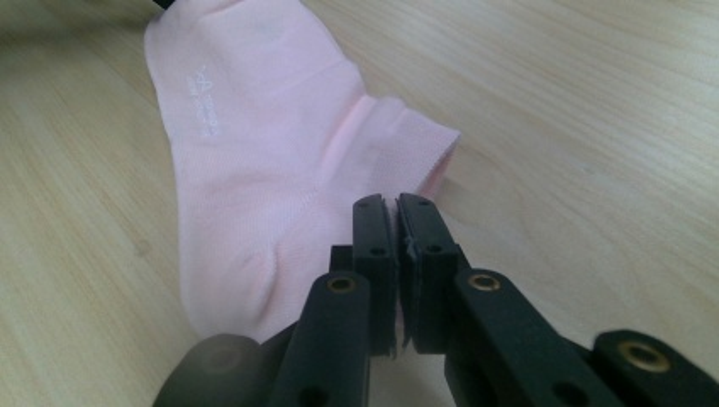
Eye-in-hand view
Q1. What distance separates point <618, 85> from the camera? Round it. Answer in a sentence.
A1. The depth of point <618, 85> is 6 inches.

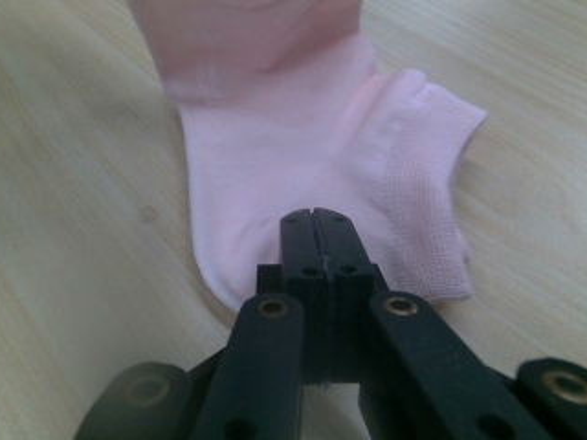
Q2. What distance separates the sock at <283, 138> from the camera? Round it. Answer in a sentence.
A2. The depth of the sock at <283, 138> is 5 inches.

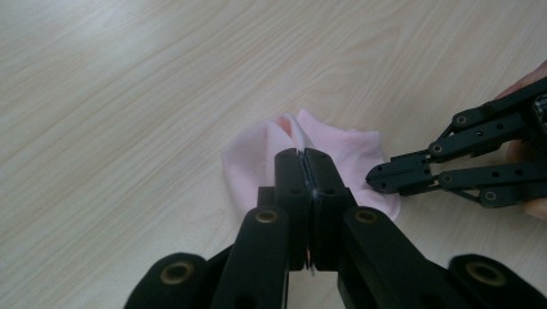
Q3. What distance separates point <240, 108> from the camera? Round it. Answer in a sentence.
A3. The depth of point <240, 108> is 9 inches.

